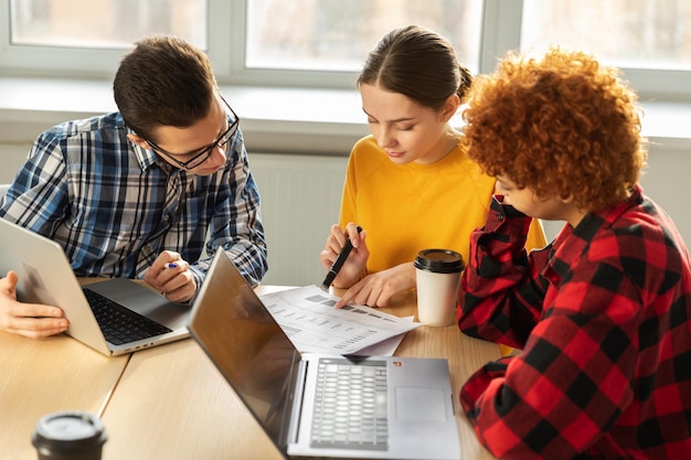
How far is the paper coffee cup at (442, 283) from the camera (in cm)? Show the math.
Opposite edges: (439, 248), (439, 326)
Actual span ≈ 13.2 cm
Apparent span = 326 - 248 = 78 px
Focal length ≈ 910 px
Depth = focal length × actual span / apparent span = 910 × 13.2 / 78 = 154.0 cm
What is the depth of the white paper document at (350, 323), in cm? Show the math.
Opposite edges: (259, 295), (420, 324)
Actual span ≈ 27.5 cm
Apparent span = √((420 - 259)² + (324 - 295)²) = 164 px
Depth = focal length × actual span / apparent span = 910 × 27.5 / 164 = 152.6 cm
